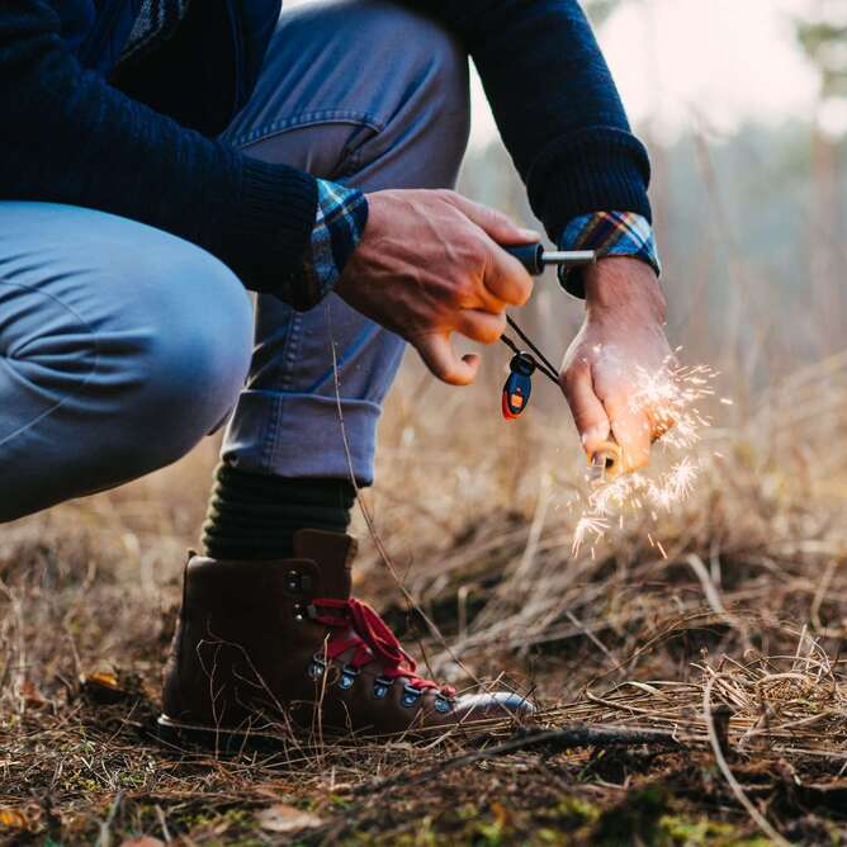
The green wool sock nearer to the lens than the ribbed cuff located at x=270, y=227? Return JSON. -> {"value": false}
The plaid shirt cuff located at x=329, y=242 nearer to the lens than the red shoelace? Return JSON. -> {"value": true}
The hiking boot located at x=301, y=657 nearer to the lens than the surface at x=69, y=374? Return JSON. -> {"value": false}
